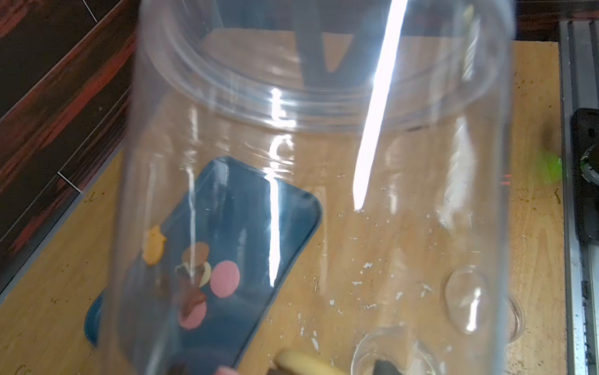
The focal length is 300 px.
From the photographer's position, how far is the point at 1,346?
370 mm

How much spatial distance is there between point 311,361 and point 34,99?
57.9cm

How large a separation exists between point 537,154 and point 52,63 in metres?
0.729

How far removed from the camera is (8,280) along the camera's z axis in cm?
43.8

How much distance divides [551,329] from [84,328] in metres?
0.551

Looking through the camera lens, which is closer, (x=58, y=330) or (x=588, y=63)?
(x=58, y=330)

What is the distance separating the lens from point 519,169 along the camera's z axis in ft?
1.416

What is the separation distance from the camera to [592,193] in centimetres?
38.4

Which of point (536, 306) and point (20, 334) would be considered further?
point (20, 334)

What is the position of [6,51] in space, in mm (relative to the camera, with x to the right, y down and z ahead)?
(-412, -178, 404)

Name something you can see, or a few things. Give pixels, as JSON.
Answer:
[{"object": "blue tray", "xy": [254, 215]}, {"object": "clear jar", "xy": [324, 146]}]

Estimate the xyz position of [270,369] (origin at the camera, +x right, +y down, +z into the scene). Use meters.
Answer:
(-0.007, 0.042, 0.071)

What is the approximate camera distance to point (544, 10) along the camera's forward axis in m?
0.576

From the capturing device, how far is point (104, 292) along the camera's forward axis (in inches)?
15.41

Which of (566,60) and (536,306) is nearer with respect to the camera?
(536,306)

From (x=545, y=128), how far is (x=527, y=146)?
0.141ft

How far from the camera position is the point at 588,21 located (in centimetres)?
57.3

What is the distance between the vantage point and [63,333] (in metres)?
0.372
